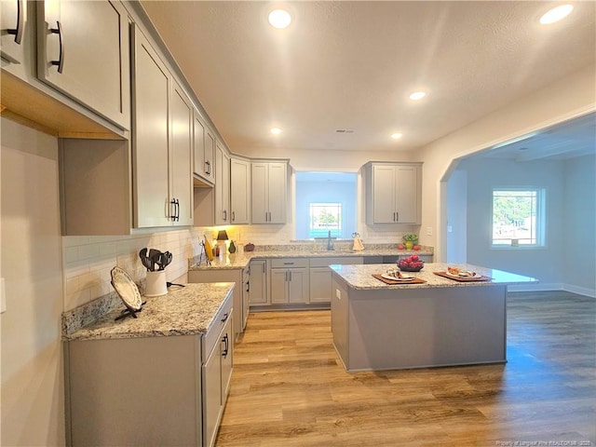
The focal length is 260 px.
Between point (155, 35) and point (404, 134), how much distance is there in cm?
346

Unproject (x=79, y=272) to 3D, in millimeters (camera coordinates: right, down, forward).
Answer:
(-1172, 262, 1398)

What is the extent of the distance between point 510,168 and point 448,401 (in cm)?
505

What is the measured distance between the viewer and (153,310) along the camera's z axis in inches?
64.2

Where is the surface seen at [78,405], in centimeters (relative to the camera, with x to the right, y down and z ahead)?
(-110, 91, 131)

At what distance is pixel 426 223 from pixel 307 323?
2627 millimetres

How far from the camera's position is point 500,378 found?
2.34 meters

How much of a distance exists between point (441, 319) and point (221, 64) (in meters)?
3.02

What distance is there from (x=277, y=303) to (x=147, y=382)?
2.80 meters

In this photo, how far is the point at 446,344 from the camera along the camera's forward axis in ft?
8.30

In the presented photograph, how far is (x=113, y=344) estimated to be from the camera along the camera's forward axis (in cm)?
133

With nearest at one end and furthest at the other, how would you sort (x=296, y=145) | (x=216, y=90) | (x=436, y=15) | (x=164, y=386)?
(x=164, y=386)
(x=436, y=15)
(x=216, y=90)
(x=296, y=145)

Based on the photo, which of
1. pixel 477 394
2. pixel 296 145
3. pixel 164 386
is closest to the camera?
pixel 164 386

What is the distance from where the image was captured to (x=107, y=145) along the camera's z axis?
123 centimetres

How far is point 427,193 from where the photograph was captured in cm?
443

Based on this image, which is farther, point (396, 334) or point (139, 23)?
point (396, 334)

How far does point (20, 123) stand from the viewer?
107 centimetres

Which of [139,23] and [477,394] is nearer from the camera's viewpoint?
[139,23]

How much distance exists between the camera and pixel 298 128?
360cm

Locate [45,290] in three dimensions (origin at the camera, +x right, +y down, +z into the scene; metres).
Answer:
(-1.16, 0.30, 1.19)

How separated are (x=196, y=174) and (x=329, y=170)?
3.00 metres

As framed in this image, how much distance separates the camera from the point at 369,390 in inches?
86.0

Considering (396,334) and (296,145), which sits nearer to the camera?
(396,334)
